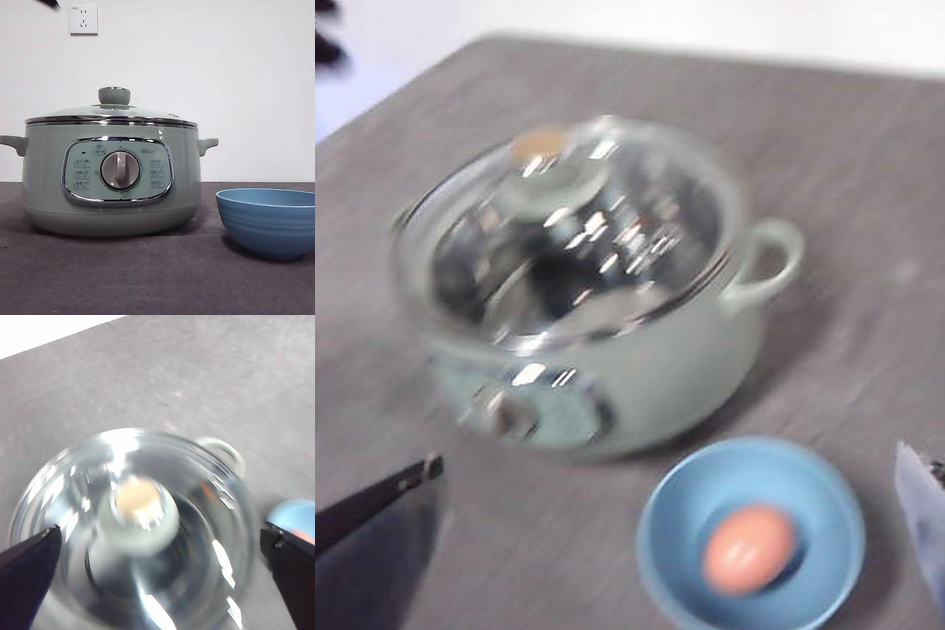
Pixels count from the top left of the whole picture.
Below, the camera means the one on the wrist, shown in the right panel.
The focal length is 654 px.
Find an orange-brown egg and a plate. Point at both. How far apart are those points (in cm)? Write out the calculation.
Orange-brown egg: at (749, 551), depth: about 37.2 cm
Plate: at (683, 575), depth: about 38.3 cm
Difference across the image: about 4.1 cm
Depth difference = 38.3 - 37.2 = 1.1 cm
Total distance = sqrt(difference across the image^2 + depth difference^2) = sqrt(4.1^2 + 1.1^2) = 4.2 cm
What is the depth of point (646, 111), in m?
0.796
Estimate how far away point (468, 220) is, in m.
0.497
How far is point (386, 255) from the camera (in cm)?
67.8
